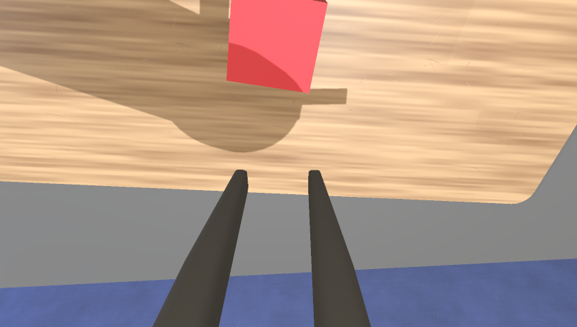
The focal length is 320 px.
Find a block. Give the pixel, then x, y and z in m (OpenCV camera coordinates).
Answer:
[275, 42], at (-0.006, -0.057, 0.152)

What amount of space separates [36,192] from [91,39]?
0.14 meters

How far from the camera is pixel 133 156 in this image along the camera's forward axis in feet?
0.78

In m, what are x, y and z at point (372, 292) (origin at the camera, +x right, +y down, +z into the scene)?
(0.158, 0.243, 0.603)

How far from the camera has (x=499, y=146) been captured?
0.770ft

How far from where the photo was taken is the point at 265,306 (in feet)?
1.95

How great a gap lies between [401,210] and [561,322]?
1.634 feet

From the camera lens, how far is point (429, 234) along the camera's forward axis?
11.32 inches

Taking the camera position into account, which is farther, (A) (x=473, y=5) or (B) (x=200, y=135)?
(B) (x=200, y=135)

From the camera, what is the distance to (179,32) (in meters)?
0.19

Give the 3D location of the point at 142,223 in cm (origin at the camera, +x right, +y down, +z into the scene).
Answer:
(-12.6, 5.2, 27.7)

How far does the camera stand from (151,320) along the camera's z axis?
1.925 ft

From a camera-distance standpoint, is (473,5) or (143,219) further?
(143,219)

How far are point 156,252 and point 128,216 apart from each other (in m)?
0.05

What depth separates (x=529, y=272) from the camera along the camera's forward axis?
24.27 inches

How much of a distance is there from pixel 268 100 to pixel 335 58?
0.05m

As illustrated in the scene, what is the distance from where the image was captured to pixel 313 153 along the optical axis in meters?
0.24

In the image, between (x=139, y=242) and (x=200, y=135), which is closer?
(x=200, y=135)
